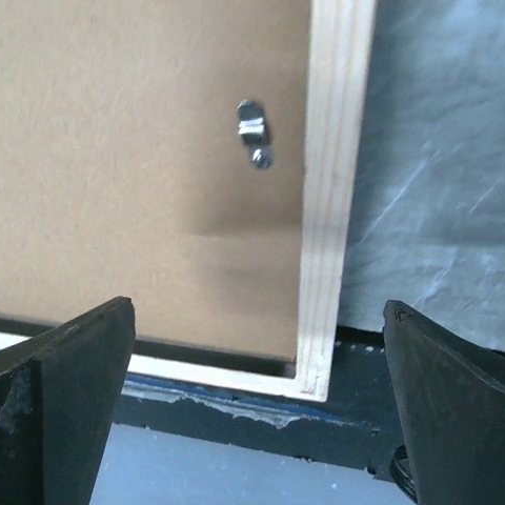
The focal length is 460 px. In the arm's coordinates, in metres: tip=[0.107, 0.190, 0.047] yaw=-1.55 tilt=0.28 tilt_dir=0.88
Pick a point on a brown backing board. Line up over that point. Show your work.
Brown backing board: at (41, 181)
Spot straight below the gripper: (276, 251)
Error right in the picture ≈ -0.090 m
Error up in the picture ≈ 0.020 m
Picture right, in the arm's axes = (cos(yaw), sin(yaw)) = (cos(-1.55), sin(-1.55)) = (0.021, -1.000)
Picture up, in the arm's axes = (-sin(yaw), cos(yaw)) = (1.000, 0.021)
Move = error right × picture right + error up × picture up = -0.090 × (0.021, -1.000) + 0.020 × (1.000, 0.021) = (0.018, 0.090) m
Target = tip + move = (0.107, 0.190) + (0.018, 0.090) = (0.125, 0.280) m
Distance to move = √(0.018² + 0.090²) = 0.092 m
Already lined up (within 0.02 m)? 0.092 ≥ 0.02, so no
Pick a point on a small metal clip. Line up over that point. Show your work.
Small metal clip: at (251, 118)
Spot straight below the gripper: (276, 251)
Error right in the picture ≈ -0.007 m
Error up in the picture ≈ 0.052 m
Picture right, in the arm's axes = (cos(yaw), sin(yaw)) = (cos(-1.55), sin(-1.55)) = (0.021, -1.000)
Picture up, in the arm's axes = (-sin(yaw), cos(yaw)) = (1.000, 0.021)
Move = error right × picture right + error up × picture up = -0.007 × (0.021, -1.000) + 0.052 × (1.000, 0.021) = (0.052, 0.008) m
Target = tip + move = (0.107, 0.190) + (0.052, 0.008) = (0.159, 0.198) m
Distance to move = √(0.052² + 0.008²) = 0.053 m
Already lined up (within 0.02 m)? 0.053 ≥ 0.02, so no
